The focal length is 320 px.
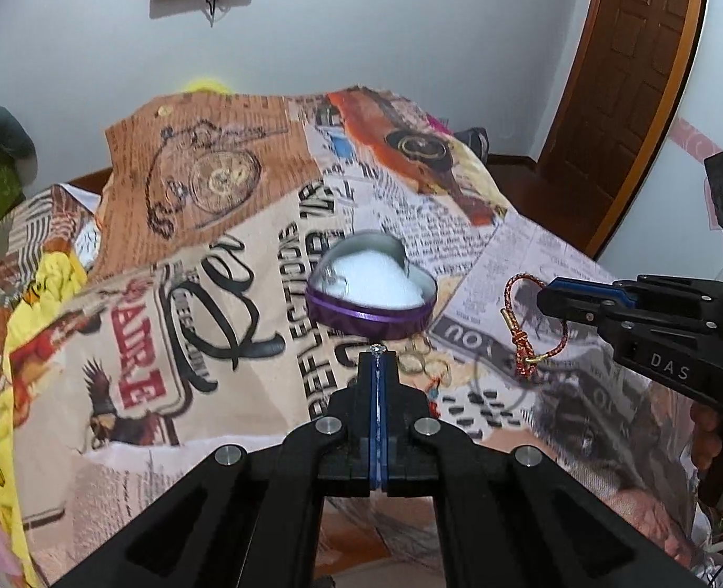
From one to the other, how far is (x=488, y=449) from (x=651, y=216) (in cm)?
129.7

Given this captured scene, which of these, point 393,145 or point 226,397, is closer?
point 226,397

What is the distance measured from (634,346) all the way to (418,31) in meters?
1.61

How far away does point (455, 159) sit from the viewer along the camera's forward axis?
66.0 centimetres

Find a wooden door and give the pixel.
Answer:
[626, 82]

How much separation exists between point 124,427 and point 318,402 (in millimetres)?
145

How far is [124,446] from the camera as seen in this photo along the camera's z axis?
0.15 metres

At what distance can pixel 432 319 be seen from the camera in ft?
0.88

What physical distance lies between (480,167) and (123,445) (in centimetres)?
79.5

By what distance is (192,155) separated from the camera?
0.47 m

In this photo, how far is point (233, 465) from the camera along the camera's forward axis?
65 mm

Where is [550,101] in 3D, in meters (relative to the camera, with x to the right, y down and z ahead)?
(1.257, -1.283, 1.611)

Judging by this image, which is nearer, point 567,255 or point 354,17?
point 567,255

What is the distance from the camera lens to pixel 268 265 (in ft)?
0.97

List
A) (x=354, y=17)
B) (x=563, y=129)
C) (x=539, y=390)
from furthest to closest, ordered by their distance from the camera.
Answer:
1. (x=563, y=129)
2. (x=354, y=17)
3. (x=539, y=390)

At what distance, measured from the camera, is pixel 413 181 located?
578 millimetres

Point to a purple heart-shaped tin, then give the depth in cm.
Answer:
(372, 304), 24.0 cm

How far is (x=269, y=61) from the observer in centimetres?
104.6

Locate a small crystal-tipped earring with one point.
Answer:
(377, 348)

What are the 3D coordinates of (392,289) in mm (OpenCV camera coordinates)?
(25, -4, 260)
